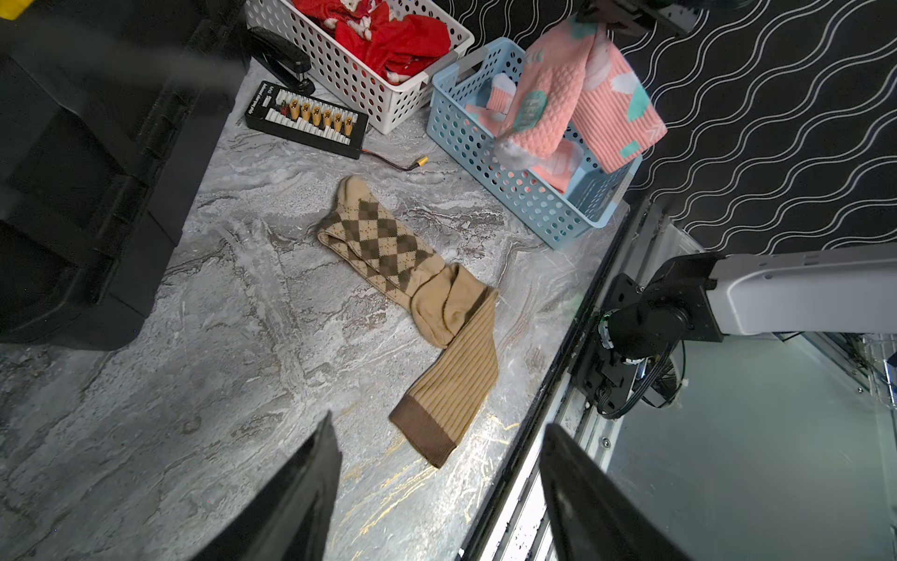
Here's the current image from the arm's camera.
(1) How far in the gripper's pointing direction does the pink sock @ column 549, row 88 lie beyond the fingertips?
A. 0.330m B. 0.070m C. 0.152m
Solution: A
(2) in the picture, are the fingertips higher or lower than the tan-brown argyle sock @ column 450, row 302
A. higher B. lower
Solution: B
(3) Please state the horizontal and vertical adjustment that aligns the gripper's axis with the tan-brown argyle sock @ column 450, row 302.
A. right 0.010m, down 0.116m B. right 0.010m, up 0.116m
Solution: A
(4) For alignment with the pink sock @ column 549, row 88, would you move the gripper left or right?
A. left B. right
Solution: B
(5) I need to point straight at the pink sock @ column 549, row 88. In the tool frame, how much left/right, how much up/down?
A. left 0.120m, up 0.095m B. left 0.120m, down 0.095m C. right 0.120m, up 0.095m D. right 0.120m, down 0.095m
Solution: C
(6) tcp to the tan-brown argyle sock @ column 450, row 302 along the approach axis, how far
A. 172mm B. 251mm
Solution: B
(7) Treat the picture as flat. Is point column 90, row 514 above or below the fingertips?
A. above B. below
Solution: B
